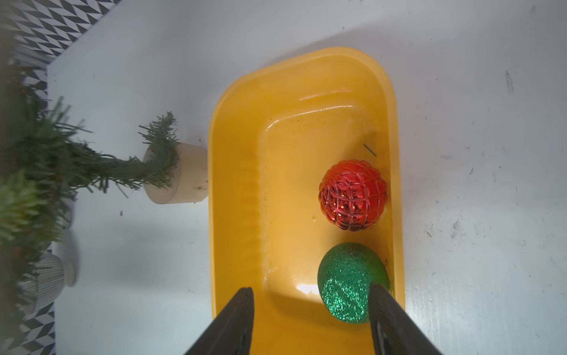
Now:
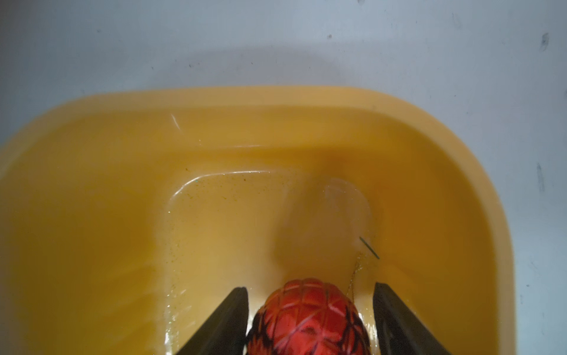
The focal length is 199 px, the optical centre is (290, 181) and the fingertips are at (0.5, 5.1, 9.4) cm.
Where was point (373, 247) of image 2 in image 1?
[372, 149]
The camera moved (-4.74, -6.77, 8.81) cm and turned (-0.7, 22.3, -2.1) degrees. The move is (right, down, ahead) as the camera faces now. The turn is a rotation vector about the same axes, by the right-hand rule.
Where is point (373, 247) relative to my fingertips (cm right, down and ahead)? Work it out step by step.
Same point in image 1: (372, 149)
Lens distortion: small, but non-square pixels can throw off triangulation
Estimated depth ~ 12.1 cm
Right of the camera ~ 5.1 cm
Down from the camera ~ 3.7 cm
Offset = (right, down, depth) - fingertips = (5.1, 3.7, 12.1) - (0.5, 5.1, 9.4) = (4.6, -1.4, 2.7) cm
Between the fingers? no
